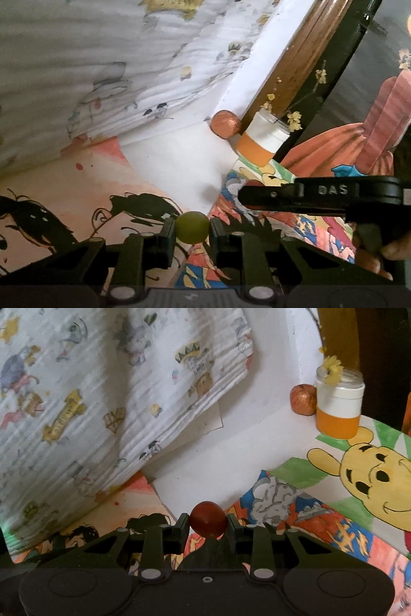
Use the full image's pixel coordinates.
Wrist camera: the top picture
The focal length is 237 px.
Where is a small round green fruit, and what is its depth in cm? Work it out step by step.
Pixel: (191, 227)
Endpoints: (192, 211), (192, 245)
Size in pixels = 245 - 211 = 34 px
Actual size ≈ 2.3 cm
Distance from the camera = focal length × actual size / size in pixels = 237 × 2.3 / 34 = 16.0 cm
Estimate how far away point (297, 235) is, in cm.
30.0
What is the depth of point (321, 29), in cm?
42.7
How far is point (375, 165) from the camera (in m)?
0.633
